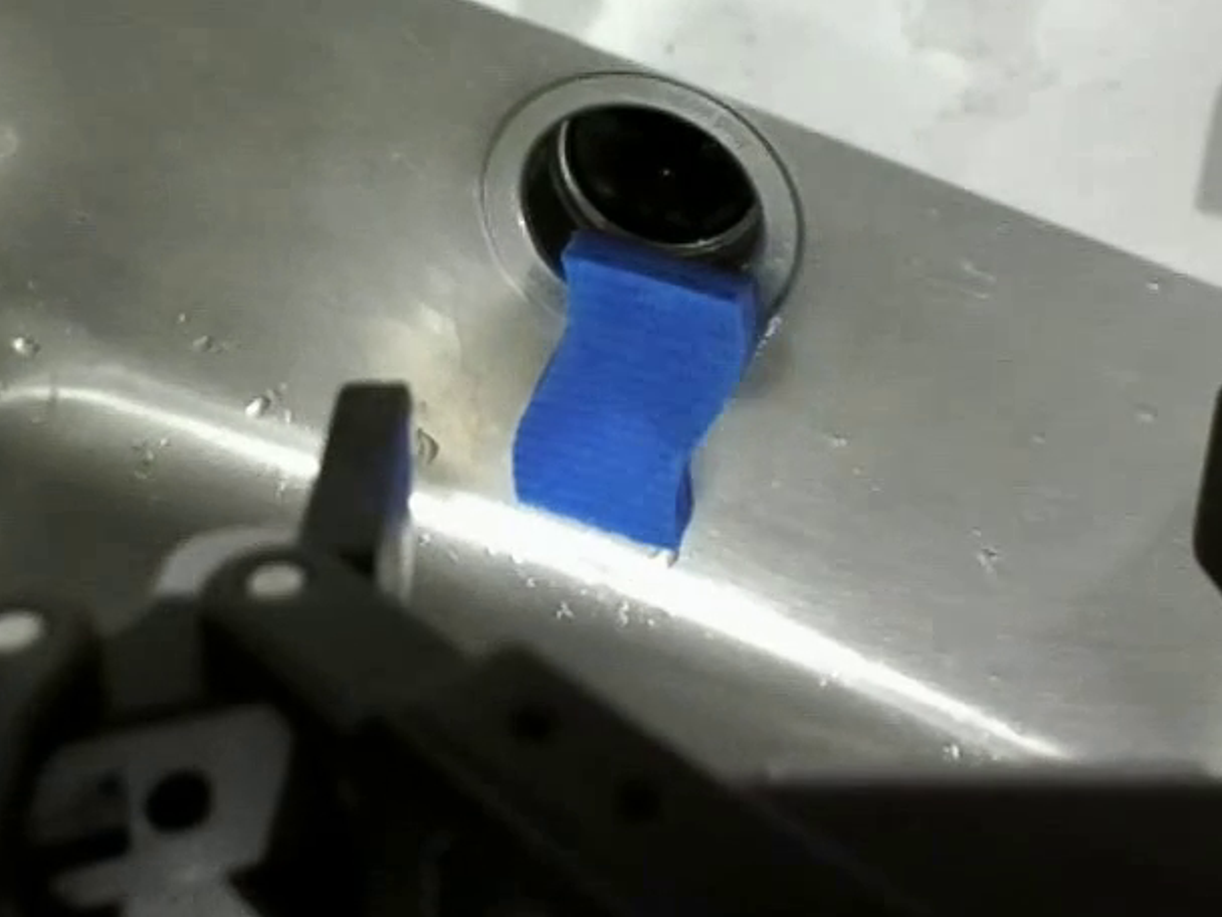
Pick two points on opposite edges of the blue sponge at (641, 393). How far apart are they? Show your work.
Physical size ~ 6.5 cm
Edge pixels: (547, 366), (717, 416)
Apparent size = sqrt((717 - 547)**2 + (416 - 366)**2) = 177 px
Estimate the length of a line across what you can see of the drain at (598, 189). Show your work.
Physical size ~ 10.8 cm
Edge pixels: (483, 188), (792, 191)
Apparent size = sqrt((792 - 483)**2 + (191 - 188)**2) = 309 px
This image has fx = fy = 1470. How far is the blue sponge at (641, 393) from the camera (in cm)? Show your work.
Depth = focal length * physical size / apparent size = 1470 * 6.5 / 177 = 54.0 cm
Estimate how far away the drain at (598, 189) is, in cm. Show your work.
Depth = focal length * physical size / apparent size = 1470 * 10.8 / 309 = 51.4 cm
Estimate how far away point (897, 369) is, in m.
0.528
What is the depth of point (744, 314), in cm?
51.6
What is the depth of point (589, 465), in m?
0.569
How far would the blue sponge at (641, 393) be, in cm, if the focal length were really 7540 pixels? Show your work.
Depth = focal length * physical size / apparent size = 7540 * 6.5 / 177 = 276.9 cm
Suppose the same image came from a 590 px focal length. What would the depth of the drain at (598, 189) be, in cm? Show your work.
Depth = focal length * physical size / apparent size = 590 * 10.8 / 309 = 20.6 cm
